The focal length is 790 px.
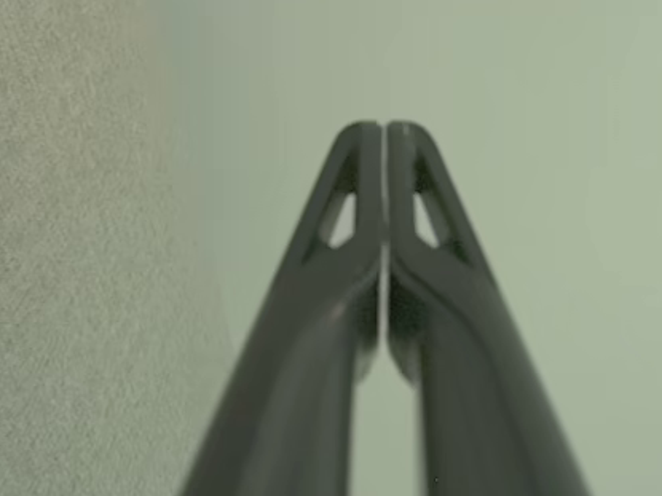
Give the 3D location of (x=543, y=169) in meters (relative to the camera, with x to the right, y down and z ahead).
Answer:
(0.240, -0.088, 0.869)

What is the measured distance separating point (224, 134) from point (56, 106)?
57.1cm

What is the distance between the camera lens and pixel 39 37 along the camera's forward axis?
0.282 metres

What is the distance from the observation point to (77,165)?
1.048ft

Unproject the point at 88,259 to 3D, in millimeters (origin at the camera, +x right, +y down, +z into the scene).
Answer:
(-100, 4, 332)

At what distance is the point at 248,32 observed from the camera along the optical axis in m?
0.777

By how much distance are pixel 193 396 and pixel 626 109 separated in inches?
22.12

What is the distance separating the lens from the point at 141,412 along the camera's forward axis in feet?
1.303

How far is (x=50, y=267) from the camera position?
0.980ft

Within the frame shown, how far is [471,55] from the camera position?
2.540ft

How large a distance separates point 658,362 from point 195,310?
31.54 inches

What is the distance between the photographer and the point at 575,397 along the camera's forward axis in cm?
113.7

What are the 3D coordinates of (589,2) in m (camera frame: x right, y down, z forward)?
(0.254, -0.239, 0.727)

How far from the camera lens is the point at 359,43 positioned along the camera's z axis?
2.541ft

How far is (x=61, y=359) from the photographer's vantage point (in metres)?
0.310

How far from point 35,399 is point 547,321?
84.0 centimetres
